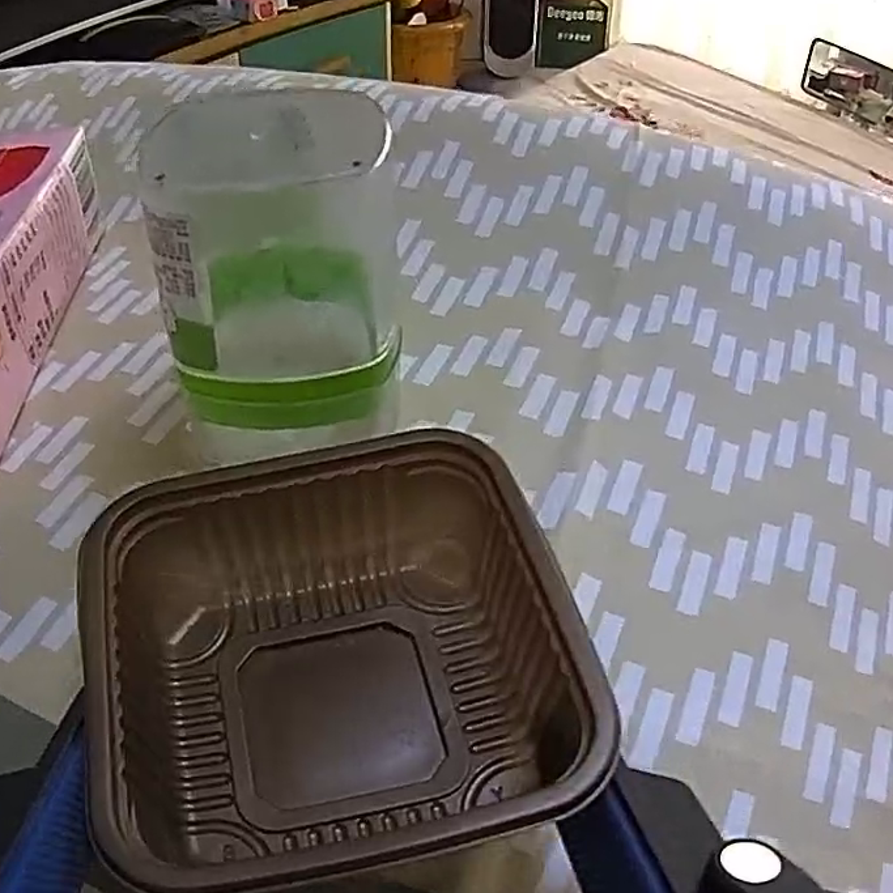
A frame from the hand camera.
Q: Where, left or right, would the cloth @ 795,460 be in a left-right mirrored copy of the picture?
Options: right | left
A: left
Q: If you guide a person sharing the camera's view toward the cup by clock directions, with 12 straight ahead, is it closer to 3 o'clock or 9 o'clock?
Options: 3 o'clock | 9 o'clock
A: 9 o'clock
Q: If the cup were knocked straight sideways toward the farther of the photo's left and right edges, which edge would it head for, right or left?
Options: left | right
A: right
